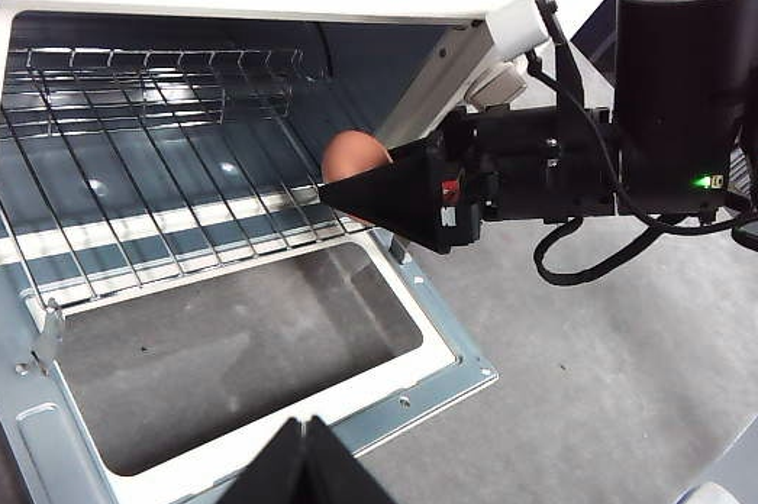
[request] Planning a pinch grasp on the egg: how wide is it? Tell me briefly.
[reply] The real width of the egg is roughly 1.5 in.
